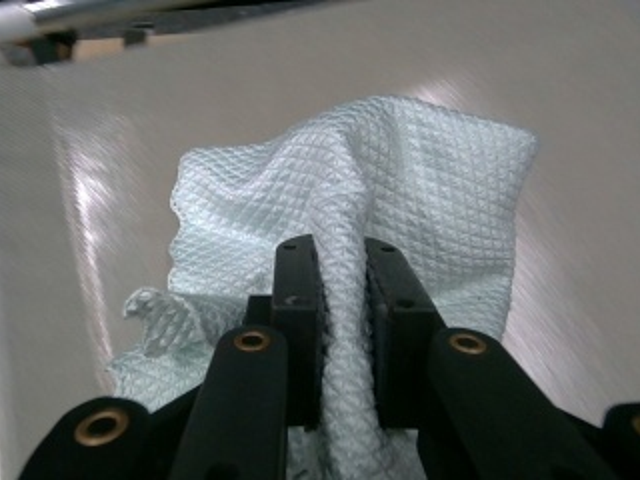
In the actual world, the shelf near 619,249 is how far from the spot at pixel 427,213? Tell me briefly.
My estimate is 28.2 cm.
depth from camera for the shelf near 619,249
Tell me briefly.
35.4 cm or so.
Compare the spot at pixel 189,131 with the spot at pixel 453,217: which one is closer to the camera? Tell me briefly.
The spot at pixel 453,217 is nearer the lens.
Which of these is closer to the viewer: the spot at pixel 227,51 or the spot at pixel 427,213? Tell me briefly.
The spot at pixel 427,213 is closest.
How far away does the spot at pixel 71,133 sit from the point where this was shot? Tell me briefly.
Estimated at 35.5 cm.
